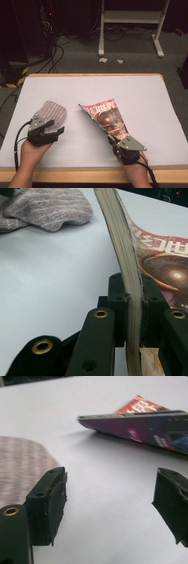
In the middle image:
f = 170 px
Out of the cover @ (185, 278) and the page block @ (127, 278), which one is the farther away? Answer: the cover
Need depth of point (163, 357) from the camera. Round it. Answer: approx. 7 cm
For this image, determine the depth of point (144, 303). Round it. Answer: approx. 8 cm
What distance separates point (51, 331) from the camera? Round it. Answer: approx. 17 cm
